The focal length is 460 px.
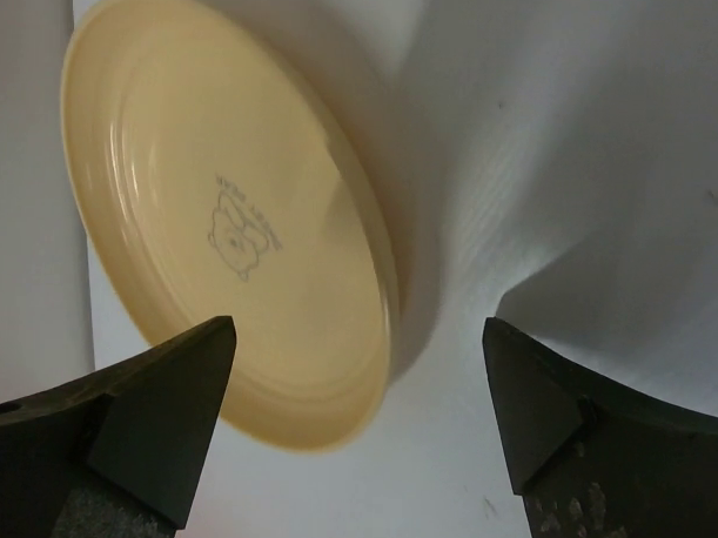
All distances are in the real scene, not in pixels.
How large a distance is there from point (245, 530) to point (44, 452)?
364 mm

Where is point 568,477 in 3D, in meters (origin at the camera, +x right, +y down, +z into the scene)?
(0.038, 0.038, 0.083)

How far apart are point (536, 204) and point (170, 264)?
200 millimetres

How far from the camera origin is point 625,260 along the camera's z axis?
117 mm

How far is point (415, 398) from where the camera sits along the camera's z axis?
0.186 metres

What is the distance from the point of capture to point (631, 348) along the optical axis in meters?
0.125

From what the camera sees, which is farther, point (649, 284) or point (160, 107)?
point (160, 107)

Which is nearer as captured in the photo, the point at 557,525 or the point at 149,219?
the point at 557,525

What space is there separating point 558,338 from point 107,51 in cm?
21.1

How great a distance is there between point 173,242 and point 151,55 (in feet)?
0.310

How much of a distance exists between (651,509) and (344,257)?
0.125m

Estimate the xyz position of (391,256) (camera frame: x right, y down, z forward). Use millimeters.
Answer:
(11, -4, 155)

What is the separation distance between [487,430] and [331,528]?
0.523 feet

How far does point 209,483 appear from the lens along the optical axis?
0.377 meters

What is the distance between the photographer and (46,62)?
0.826 feet

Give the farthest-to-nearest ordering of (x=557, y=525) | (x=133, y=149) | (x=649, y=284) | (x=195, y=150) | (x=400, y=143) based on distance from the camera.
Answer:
(x=133, y=149) → (x=195, y=150) → (x=400, y=143) → (x=649, y=284) → (x=557, y=525)

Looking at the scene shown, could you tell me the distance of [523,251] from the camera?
133 mm

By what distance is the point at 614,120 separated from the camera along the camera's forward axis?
0.348 ft

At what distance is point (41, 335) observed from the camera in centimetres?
39.1

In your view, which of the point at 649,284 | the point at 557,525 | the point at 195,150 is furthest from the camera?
the point at 195,150

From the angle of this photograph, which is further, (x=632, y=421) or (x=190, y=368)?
(x=190, y=368)

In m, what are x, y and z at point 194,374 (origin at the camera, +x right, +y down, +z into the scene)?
(-0.042, 0.027, 0.119)

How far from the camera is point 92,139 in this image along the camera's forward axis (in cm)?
23.6
